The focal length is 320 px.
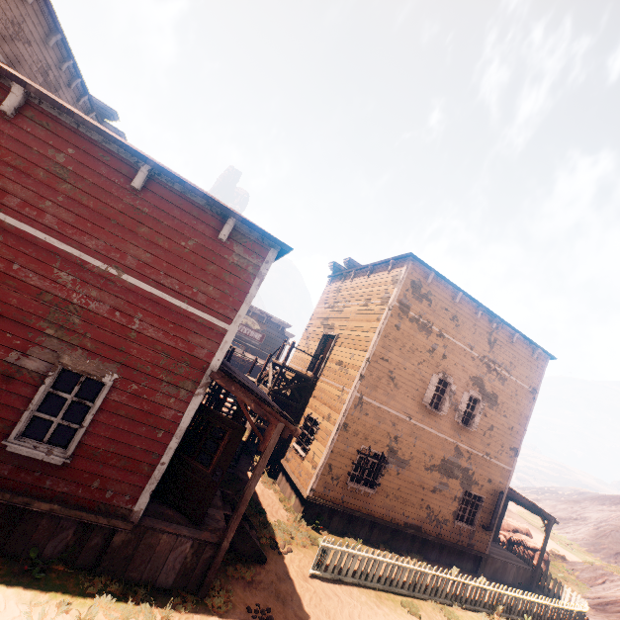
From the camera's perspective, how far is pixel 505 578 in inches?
591

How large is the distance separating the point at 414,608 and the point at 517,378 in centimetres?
1107

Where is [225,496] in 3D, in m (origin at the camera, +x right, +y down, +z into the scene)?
(-2.38, 5.33, 9.00)

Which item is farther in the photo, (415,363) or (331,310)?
(331,310)

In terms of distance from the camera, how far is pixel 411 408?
13179 mm

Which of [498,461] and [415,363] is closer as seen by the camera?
[415,363]

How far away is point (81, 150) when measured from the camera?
18.9 ft

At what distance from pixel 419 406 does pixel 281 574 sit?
7.97 metres

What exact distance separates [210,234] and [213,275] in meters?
0.83

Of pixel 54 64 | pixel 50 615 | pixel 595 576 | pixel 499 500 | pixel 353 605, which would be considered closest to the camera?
pixel 50 615

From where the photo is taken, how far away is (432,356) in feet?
44.7

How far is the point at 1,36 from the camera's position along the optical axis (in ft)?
28.3

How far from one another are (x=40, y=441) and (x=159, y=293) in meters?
3.22

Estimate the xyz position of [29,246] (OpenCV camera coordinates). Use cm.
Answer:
(-478, -108, 545)

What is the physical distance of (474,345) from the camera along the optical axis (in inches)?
572

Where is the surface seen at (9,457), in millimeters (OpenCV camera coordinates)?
(-4995, 2453, 5292)

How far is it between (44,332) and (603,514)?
74285 mm

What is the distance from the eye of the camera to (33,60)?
391 inches

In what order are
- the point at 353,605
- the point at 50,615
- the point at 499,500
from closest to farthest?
the point at 50,615
the point at 353,605
the point at 499,500

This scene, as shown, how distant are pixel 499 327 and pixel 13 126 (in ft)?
58.0

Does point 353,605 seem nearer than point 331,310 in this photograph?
Yes

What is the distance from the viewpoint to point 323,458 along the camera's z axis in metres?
11.7

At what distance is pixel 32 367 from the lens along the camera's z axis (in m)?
5.42
